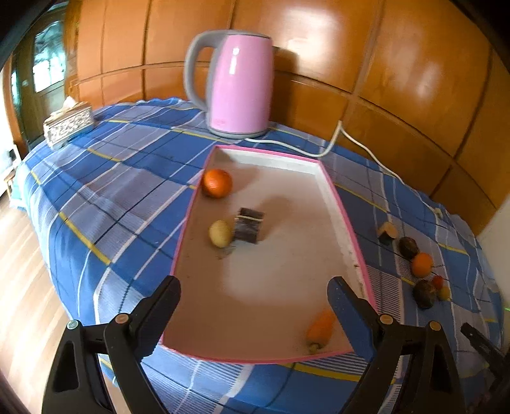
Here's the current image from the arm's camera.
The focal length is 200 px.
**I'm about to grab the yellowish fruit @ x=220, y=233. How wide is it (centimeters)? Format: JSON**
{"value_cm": 2.4}

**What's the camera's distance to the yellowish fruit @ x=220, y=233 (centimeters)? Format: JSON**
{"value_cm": 19.5}

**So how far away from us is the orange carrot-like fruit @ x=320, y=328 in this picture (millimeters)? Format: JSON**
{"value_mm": 144}

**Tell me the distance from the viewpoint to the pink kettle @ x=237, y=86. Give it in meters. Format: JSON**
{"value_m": 0.316}

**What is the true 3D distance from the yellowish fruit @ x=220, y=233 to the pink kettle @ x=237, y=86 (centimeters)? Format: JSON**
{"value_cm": 30.2}

